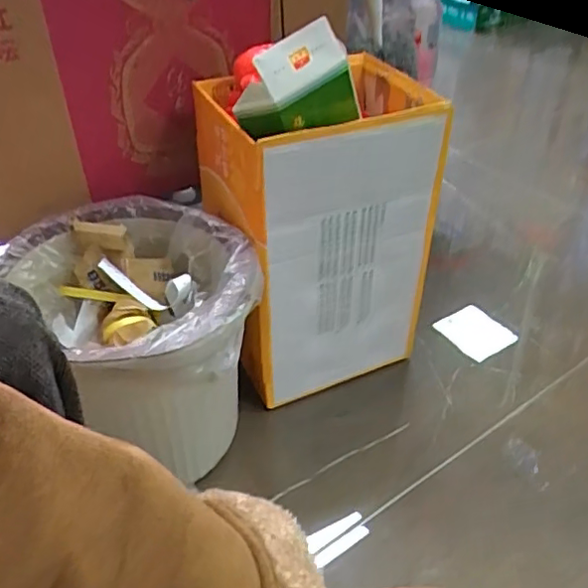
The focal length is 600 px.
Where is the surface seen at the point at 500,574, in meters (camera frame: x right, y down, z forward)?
(0.226, 0.308, 0.661)

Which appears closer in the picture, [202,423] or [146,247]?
[202,423]

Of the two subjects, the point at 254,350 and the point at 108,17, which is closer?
the point at 108,17

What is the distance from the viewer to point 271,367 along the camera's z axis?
2.609ft

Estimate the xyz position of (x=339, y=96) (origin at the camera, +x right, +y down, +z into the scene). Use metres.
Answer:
(0.049, -0.212, 0.647)

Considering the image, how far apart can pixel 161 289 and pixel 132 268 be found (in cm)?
4.1

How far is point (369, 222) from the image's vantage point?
687 millimetres

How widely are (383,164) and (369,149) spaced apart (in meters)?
0.029

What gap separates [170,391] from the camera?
23.73 inches

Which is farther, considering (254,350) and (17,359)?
(254,350)

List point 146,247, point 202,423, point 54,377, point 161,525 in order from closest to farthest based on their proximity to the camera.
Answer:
1. point 161,525
2. point 54,377
3. point 202,423
4. point 146,247

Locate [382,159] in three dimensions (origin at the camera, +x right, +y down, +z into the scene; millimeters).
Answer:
(95, -143, 642)

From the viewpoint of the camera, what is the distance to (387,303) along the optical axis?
2.604 feet

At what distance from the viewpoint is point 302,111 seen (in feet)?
1.961

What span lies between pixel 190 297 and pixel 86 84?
0.286m

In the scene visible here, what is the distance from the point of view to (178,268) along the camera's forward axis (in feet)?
2.325

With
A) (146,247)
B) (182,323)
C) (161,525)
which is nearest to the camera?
(161,525)

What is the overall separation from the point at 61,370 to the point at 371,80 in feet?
1.720

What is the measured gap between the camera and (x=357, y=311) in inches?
30.62

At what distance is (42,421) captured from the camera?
0.832 ft

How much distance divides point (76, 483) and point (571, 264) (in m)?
1.513

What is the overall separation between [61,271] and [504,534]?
599 mm

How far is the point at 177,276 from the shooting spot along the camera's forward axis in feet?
2.228
